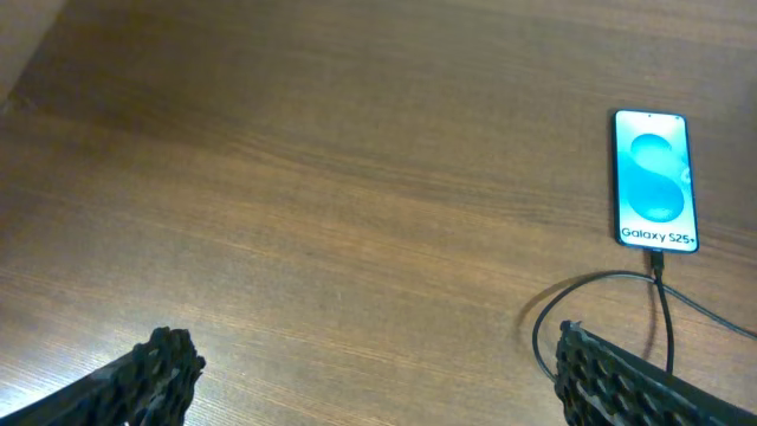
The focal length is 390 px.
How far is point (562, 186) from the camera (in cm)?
41.1
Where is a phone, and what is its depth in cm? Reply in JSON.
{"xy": [655, 208], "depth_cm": 38.9}
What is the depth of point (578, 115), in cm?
43.6
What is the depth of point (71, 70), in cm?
48.5
